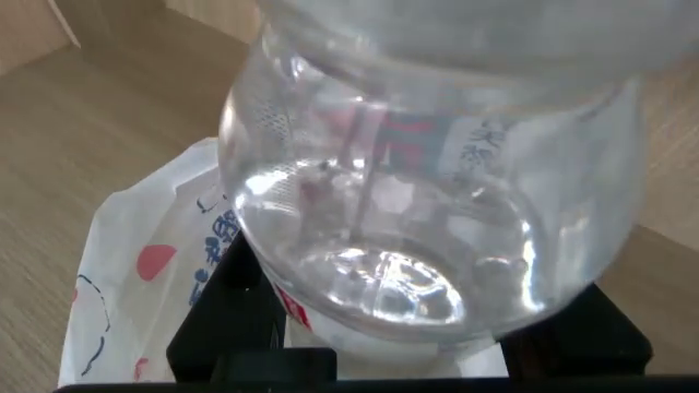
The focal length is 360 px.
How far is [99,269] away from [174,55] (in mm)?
379

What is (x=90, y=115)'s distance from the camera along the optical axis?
40.9cm

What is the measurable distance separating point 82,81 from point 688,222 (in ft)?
2.261

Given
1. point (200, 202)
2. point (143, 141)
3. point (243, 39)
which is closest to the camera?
point (200, 202)

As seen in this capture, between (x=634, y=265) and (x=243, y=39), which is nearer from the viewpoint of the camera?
(x=634, y=265)

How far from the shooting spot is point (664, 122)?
0.981 ft

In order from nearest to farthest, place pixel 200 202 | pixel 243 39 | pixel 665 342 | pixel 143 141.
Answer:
pixel 200 202 < pixel 665 342 < pixel 143 141 < pixel 243 39

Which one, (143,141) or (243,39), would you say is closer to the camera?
(143,141)

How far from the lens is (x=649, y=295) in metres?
0.335

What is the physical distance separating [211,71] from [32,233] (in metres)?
0.269

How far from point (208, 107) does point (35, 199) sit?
19.4cm

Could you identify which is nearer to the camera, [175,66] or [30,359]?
[30,359]

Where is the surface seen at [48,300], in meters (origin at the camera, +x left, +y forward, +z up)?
(0.245, 0.289, -0.087)

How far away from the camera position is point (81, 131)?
0.394 metres

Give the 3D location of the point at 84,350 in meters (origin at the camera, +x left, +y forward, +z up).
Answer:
(0.130, 0.174, -0.078)

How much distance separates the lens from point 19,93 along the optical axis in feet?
1.375

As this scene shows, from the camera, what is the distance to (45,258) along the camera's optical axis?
30.9 centimetres

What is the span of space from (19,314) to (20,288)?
0.023 m

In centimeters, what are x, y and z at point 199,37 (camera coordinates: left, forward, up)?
(21.3, 50.8, 22.4)

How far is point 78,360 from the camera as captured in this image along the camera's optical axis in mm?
170

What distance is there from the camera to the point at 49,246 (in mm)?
315

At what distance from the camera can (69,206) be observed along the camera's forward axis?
1.112 ft

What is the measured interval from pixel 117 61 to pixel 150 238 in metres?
0.363
